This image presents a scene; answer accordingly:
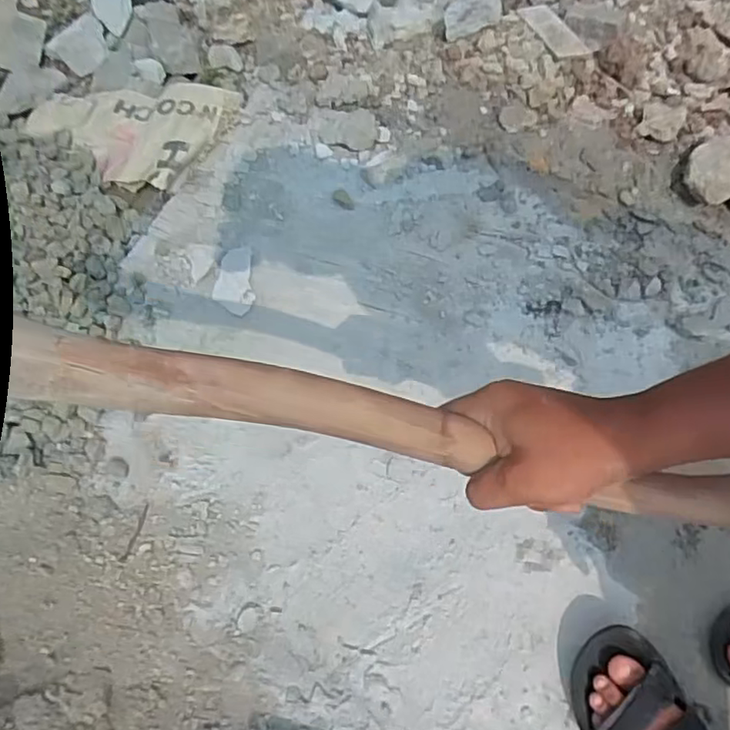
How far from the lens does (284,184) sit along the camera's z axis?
0.993 metres

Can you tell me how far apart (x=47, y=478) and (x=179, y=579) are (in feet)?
0.651

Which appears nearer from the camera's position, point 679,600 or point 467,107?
point 679,600

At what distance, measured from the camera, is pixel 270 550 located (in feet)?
2.396

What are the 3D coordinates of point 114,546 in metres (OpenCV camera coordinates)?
(-0.288, 0.208, 0.710)

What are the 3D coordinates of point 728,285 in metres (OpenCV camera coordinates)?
(0.544, -0.119, 0.925)

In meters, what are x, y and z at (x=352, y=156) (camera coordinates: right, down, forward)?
(-0.021, -0.339, 1.005)

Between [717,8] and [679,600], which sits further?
[717,8]

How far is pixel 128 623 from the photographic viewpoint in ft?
2.185

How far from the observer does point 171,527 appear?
734 millimetres

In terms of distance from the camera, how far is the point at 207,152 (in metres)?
0.993

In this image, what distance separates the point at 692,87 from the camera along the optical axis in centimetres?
109.8

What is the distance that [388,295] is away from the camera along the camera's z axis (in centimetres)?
89.6

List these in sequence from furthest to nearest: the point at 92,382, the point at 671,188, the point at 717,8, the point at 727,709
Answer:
the point at 717,8 → the point at 671,188 → the point at 727,709 → the point at 92,382

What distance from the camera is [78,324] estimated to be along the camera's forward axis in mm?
810

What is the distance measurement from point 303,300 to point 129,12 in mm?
680

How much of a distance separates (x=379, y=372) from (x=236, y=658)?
0.386 metres

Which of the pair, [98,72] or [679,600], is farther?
[98,72]

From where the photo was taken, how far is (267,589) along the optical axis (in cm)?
70.9

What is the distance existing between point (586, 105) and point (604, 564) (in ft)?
2.490

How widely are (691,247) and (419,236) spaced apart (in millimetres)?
421

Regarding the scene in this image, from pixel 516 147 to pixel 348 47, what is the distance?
36.4 cm

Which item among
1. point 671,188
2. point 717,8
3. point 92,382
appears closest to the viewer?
point 92,382
